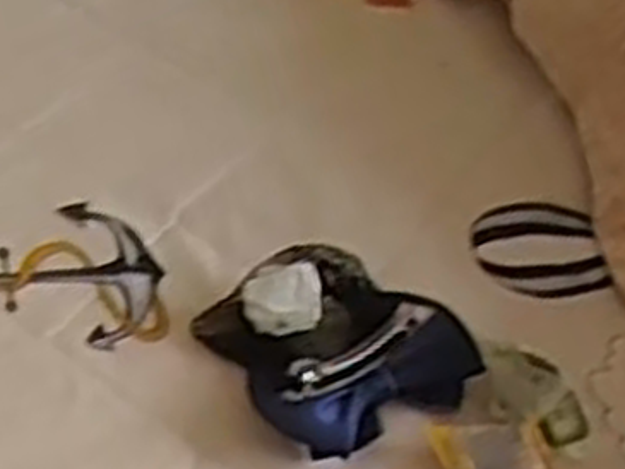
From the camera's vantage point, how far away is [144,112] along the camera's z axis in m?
0.775

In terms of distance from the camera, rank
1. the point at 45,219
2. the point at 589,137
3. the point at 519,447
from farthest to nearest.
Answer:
the point at 589,137, the point at 45,219, the point at 519,447

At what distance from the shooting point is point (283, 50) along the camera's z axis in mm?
833

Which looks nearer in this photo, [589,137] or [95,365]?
[95,365]

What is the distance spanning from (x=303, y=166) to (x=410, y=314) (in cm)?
13.6

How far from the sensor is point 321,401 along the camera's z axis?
642mm

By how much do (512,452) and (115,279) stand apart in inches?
8.49

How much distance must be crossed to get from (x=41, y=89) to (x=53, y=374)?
195mm

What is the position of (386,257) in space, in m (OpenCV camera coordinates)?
(0.038, 0.012, 0.735)

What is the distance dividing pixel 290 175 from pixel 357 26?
0.140 meters

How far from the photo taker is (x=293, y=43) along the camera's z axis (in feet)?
2.757

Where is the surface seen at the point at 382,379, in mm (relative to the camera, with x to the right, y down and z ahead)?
(33, 70, 661)

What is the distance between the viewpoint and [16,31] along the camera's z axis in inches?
31.31

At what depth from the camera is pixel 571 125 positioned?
2.657ft

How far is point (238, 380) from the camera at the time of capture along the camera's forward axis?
669 mm

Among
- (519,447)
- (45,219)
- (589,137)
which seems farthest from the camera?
(589,137)

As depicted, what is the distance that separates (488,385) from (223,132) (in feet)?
0.704

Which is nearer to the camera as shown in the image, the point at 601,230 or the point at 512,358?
the point at 512,358

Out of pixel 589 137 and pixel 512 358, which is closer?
pixel 512 358

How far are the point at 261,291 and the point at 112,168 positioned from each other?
13.4 centimetres

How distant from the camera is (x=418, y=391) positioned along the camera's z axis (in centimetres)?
67.7

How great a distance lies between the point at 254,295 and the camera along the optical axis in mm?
661

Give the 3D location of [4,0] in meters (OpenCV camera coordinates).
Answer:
(-0.191, -0.146, 0.812)
